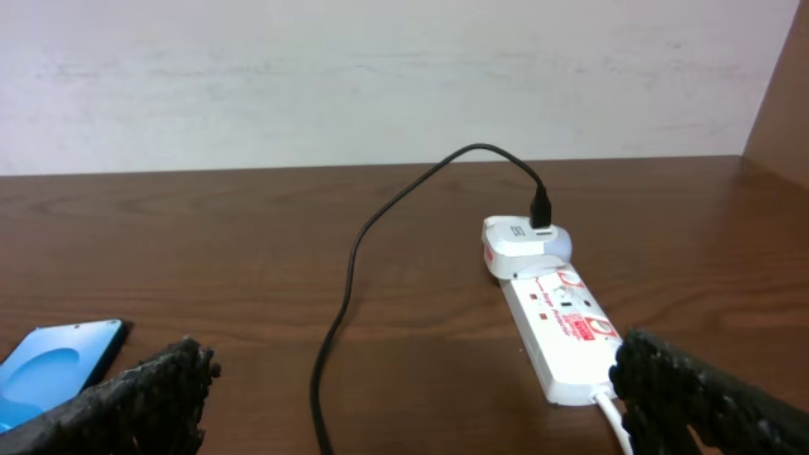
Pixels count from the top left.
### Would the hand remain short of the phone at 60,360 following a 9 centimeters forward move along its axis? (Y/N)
Y.

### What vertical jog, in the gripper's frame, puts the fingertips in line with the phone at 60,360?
14.4 centimeters down.

